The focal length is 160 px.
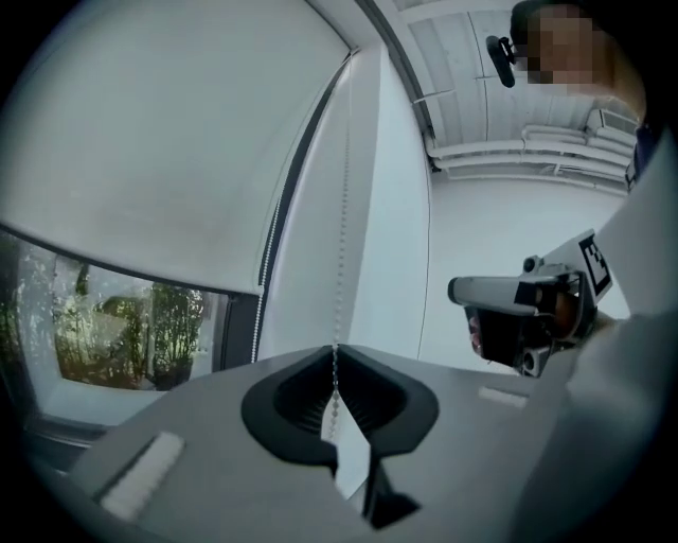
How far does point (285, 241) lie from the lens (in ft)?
1.16

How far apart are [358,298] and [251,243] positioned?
258 mm

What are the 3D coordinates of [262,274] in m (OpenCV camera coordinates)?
(-0.162, 0.013, 0.340)

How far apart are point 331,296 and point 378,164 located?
0.802 ft

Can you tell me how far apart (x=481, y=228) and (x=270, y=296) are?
6.004 ft

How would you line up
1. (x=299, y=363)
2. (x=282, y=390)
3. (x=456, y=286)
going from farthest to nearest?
(x=456, y=286) → (x=299, y=363) → (x=282, y=390)

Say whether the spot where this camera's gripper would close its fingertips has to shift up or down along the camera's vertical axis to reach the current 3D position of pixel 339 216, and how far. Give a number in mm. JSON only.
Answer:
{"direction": "up", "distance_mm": 142}

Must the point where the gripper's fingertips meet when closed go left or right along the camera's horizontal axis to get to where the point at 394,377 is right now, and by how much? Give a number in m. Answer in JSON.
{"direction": "right", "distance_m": 0.019}

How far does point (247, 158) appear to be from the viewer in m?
0.28

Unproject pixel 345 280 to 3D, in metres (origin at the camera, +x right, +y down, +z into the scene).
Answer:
(0.016, 0.017, 0.230)

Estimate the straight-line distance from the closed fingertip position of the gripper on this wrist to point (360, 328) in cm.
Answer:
12.5

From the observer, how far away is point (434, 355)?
3.606ft

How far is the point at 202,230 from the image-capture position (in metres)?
0.24

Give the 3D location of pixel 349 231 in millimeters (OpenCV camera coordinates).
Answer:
(22, -58, 246)

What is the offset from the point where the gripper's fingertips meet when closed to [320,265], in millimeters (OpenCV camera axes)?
(-32, -58, 160)

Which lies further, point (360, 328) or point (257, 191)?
point (257, 191)

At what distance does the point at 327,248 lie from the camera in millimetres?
267

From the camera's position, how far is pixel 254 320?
32.6 centimetres

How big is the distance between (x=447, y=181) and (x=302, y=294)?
6.802 feet

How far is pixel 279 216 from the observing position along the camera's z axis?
36.4 cm

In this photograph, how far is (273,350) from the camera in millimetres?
304

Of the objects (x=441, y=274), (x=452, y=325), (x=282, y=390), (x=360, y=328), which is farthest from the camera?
(x=441, y=274)

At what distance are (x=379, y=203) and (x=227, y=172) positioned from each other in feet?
0.98

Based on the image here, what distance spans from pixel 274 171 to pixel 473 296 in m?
0.44

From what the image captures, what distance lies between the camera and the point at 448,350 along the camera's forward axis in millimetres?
1051

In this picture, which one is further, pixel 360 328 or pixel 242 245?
pixel 242 245

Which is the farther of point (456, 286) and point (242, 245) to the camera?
point (242, 245)
